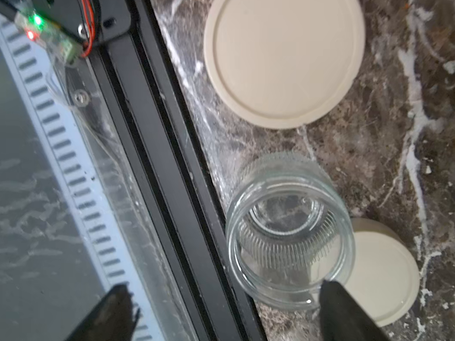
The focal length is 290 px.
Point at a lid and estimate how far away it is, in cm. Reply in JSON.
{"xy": [285, 24], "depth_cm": 14.2}
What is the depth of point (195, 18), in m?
0.22
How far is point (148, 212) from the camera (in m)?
0.25
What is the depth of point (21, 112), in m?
0.24
